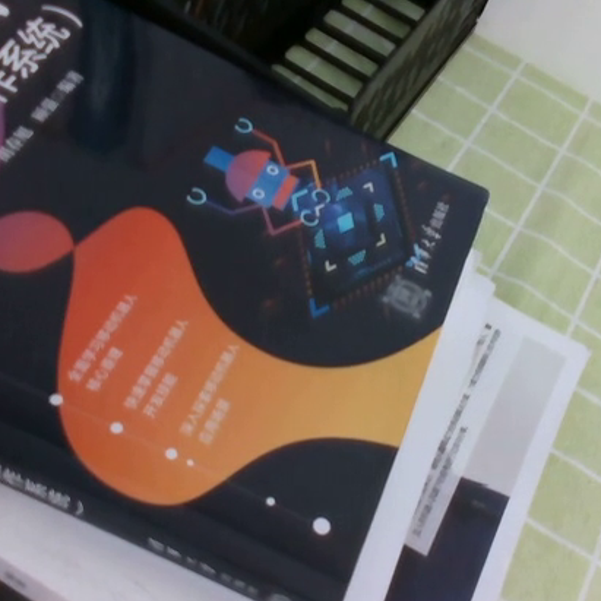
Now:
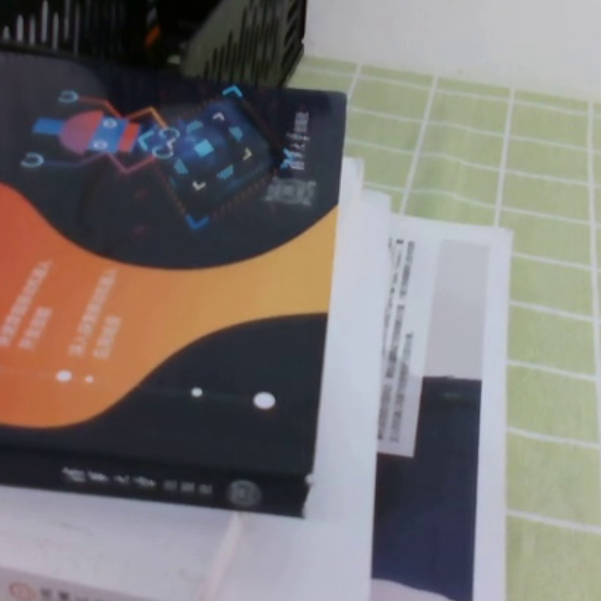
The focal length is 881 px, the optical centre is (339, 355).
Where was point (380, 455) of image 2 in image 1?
[403, 547]
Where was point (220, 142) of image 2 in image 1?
[361, 219]
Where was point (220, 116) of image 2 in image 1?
[370, 186]
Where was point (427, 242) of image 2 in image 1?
[512, 335]
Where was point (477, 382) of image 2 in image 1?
[505, 498]
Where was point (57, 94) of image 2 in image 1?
[235, 120]
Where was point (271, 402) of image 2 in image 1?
[326, 530]
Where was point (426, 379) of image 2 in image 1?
[463, 480]
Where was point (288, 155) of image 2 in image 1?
[416, 252]
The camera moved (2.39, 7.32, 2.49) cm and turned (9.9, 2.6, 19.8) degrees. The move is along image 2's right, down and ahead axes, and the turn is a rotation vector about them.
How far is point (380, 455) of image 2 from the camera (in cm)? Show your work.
Same point in image 1: (403, 547)
Lens distortion: small
Corrected for the turn = (403, 547) rotated by (-9.9, -2.6, -19.8) degrees = (457, 682)
Disparity in y = 682 - 455 = 227 px
Pixels from centre = 682 - 355 = 327 px
Depth = (focal length * move down - pixels from centre * move ahead) / disparity = (881 * 7.32 - 327 * 2.49) / 227 = (6448.92 - 814.23) / 227 = 5634.69 / 227 = 24.8 cm
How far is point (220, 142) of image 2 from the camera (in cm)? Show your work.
Same point in image 1: (361, 219)
Lens distortion: small
Corrected for the turn = (361, 219) rotated by (-9.9, -2.6, -19.8) degrees = (301, 377)
Disparity in y = 377 - 142 = 235 px
Pixels from centre = 377 - 355 = 22 px
Depth = (focal length * move down - pixels from centre * move ahead) / disparity = (881 * 7.32 - 22 * 2.49) / 235 = (6448.92 - 54.78) / 235 = 6394.14 / 235 = 27.2 cm
